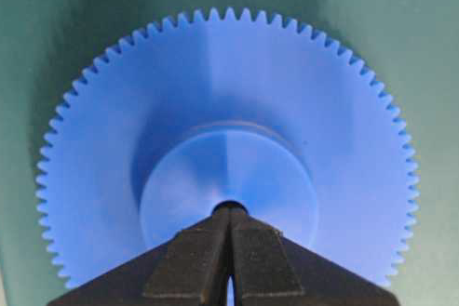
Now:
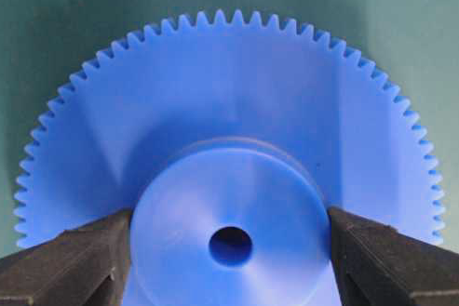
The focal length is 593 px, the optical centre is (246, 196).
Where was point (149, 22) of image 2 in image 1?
[153, 20]
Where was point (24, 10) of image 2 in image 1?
[42, 10]
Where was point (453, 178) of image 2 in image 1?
[425, 164]
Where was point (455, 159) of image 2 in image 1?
[426, 147]
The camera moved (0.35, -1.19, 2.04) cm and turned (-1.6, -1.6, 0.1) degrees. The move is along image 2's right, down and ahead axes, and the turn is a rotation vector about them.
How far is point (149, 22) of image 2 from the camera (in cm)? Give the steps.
In image 1: (153, 20)
Lens distortion: small
Without the rotation = (153, 20) rotated by (1.6, 1.6, -0.1) degrees = (169, 3)
Shift in x = 169 - 149 = 20 px
Pixels from centre = 169 - 246 = -77 px
Depth = (focal length · move right - pixels from centre · move ahead) / shift = (593 · 0.35 - (-77) · 2.04) / 20 = (207.55 - (-157.08)) / 20 = 364.63 / 20 = 18.2 cm
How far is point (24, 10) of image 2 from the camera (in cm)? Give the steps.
In image 1: (42, 10)
Lens distortion: small
Without the rotation = (42, 10) rotated by (1.6, 1.6, -0.1) degrees = (58, -6)
Shift in x = 58 - 24 = 34 px
Pixels from centre = 58 - 246 = -188 px
Depth = (focal length · move right - pixels from centre · move ahead) / shift = (593 · 0.35 - (-188) · 2.04) / 34 = (207.55 - (-383.52)) / 34 = 591.07 / 34 = 17.4 cm
